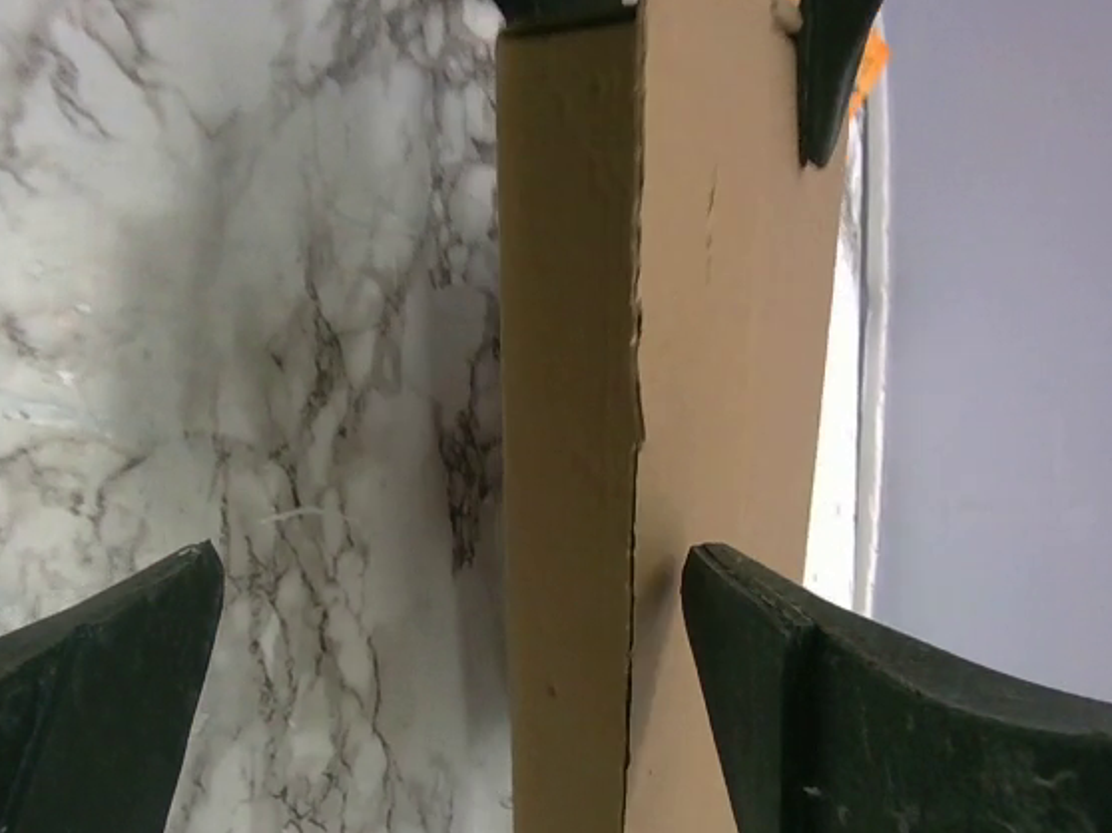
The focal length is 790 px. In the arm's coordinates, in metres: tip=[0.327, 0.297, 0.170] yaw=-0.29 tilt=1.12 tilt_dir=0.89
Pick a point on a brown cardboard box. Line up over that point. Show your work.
Brown cardboard box: at (670, 234)
Going straight down, the gripper lands at: (189, 553)
Gap right in the picture ≈ 0.016 m
Gap up in the picture ≈ 0.054 m
Picture right, in the arm's axes = (cos(yaw), sin(yaw)) = (cos(-0.29), sin(-0.29)) = (0.958, -0.286)
Picture up, in the arm's axes = (-sin(yaw), cos(yaw)) = (0.286, 0.958)
Move = gap right · picture right + gap up · picture up = 0.016 · (0.958, -0.286) + 0.054 · (0.286, 0.958) = (0.031, 0.047) m
Target = tip + move = (0.327, 0.297) + (0.031, 0.047) = (0.358, 0.344) m
Distance to move = √(0.031² + 0.047²) = 0.056 m
Lined up already (within 0.02 m)? 0.056 ≥ 0.02, so no
